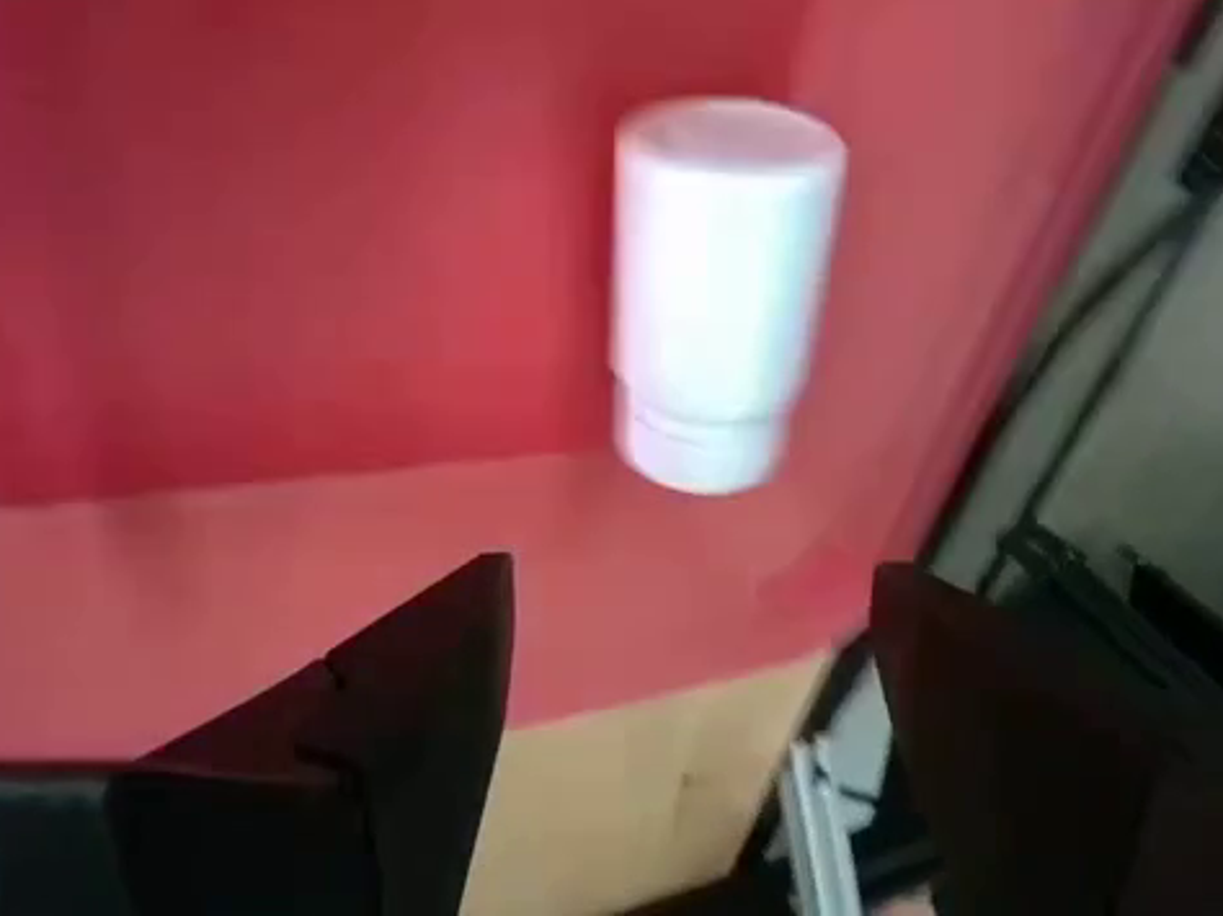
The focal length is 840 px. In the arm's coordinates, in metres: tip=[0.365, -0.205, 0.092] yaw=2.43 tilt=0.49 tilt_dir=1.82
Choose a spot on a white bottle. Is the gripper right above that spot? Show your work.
White bottle: pixel (718, 292)
Where the gripper would land: (506, 321)
Error right in the image ~ 0.030 m
Error up in the image ~ 0.015 m
Image right, in the arm's axes = (cos(yaw), sin(yaw)) = (cos(2.43), sin(2.43)) = (-0.757, 0.653)
Image up, in the arm's axes = (-sin(yaw), cos(yaw)) = (-0.653, -0.757)
Move = error right * image right + error up * image up = 0.030 * (-0.757, 0.653) + 0.015 * (-0.653, -0.757) = (-0.033, 0.008) m
Goal = tip + move = (0.365, -0.205) + (-0.033, 0.008) = (0.332, -0.197) m
Distance to move = sqrt((-0.033)**2 + 0.008**2) = 0.034 m
Lined up (within 0.02 m)? 0.034 >= 0.02, so no
